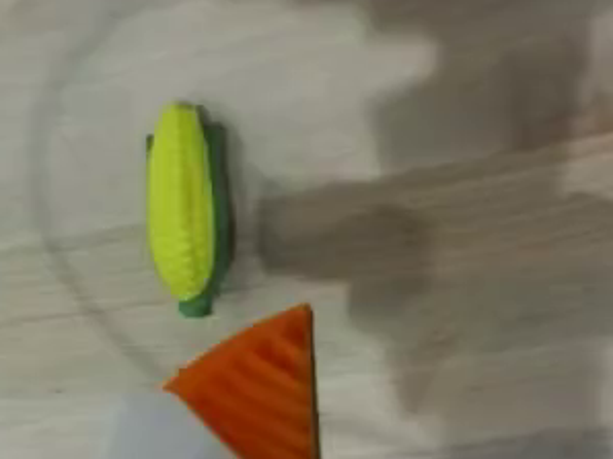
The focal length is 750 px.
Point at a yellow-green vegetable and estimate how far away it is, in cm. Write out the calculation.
Location: (184, 204)
Edges: (190, 103), (190, 315)
Size in pixels = 315 − 103 = 212 px
True size ≈ 9.3 cm
Depth = focal length × true size ÷ size in pixels = 750 × 9.3 ÷ 212 = 32.9 cm
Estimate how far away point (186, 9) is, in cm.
32.6
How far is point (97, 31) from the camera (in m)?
0.33
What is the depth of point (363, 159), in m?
0.34
